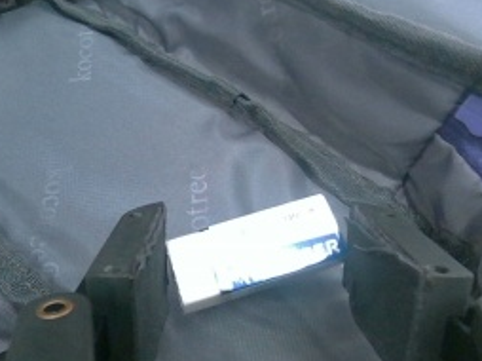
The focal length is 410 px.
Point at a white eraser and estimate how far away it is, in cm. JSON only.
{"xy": [251, 249], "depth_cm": 9.7}
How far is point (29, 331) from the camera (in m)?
0.061
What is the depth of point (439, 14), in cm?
12.1
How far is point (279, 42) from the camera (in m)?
0.140
